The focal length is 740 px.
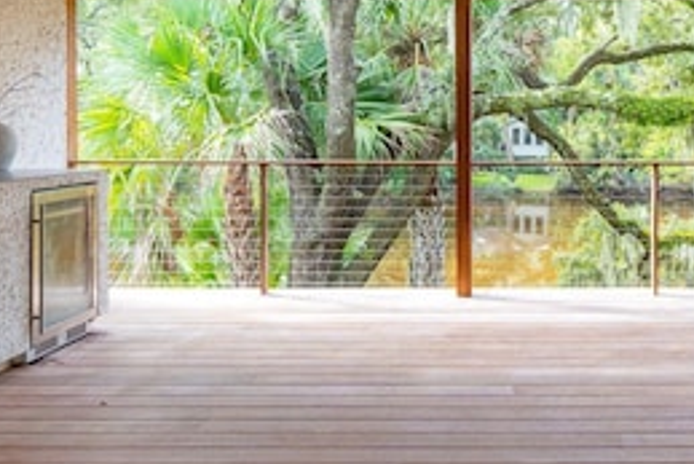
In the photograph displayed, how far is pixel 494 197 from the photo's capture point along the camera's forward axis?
22.4 ft

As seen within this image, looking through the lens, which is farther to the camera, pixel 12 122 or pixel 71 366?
pixel 12 122

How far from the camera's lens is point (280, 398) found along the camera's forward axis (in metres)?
3.42

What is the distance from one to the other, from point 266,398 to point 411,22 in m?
4.54

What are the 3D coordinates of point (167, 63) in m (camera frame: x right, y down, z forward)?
(-1.37, -1.38, 6.25)

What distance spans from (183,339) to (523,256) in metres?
3.36

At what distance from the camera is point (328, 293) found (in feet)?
17.4

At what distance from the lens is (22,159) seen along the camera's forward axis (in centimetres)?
503

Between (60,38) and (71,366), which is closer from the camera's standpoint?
(71,366)

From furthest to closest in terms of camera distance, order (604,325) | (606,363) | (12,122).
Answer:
(12,122)
(604,325)
(606,363)

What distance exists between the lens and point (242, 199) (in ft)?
21.8

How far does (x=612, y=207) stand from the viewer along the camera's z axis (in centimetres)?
714

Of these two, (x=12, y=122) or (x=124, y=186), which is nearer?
(x=12, y=122)

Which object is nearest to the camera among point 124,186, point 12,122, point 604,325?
point 604,325

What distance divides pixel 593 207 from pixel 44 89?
4727 mm

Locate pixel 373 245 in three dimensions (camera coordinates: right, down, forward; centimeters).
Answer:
(31, 10, 745)

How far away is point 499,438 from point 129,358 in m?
2.08

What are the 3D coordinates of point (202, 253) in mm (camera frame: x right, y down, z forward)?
(-1146, 132, 6861)

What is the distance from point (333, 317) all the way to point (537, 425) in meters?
1.96

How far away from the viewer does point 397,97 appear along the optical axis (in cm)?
709

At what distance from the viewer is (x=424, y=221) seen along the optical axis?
23.4ft

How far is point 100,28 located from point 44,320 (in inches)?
179

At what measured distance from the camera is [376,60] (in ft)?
23.1
